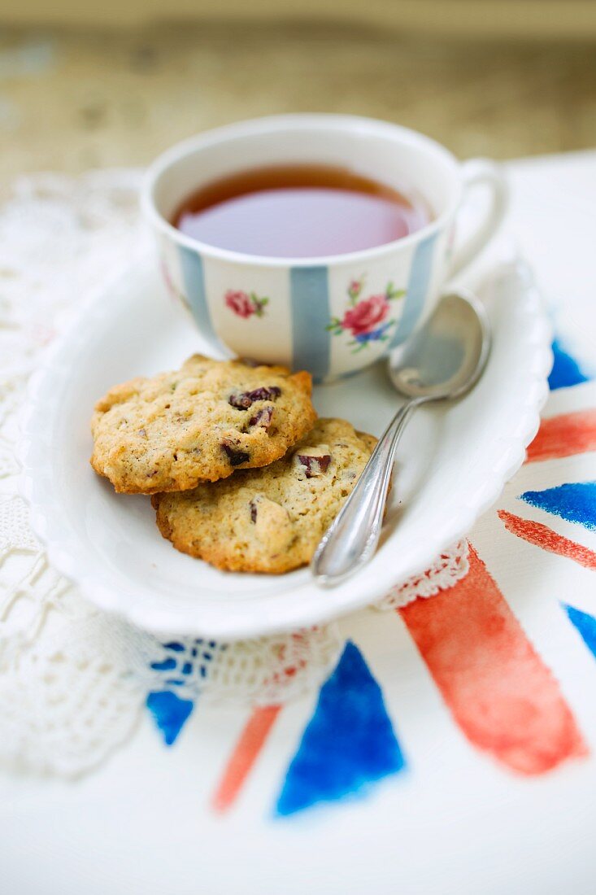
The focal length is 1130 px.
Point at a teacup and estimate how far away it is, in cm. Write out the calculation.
Position in the image: (330, 286)
Edges: (161, 259), (499, 222)
Size in pixels = √((499 − 161)² + (259 − 222)²) = 340 px
Physical size ≈ 12.1 cm
Distance from the camera = focal length × physical size / size in pixels = 1130 × 12.1 / 340 = 40.2 cm
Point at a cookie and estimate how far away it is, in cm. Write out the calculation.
Position in the image: (198, 424)
Edges: (93, 449), (310, 397)
Size in pixels = √((310 − 93)² + (449 − 397)²) = 223 px
Physical size ≈ 7.1 cm
Distance from the camera = focal length × physical size / size in pixels = 1130 × 7.1 / 223 = 36.0 cm
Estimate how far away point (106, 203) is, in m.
0.55
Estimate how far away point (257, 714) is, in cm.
31.9
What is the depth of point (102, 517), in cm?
35.4
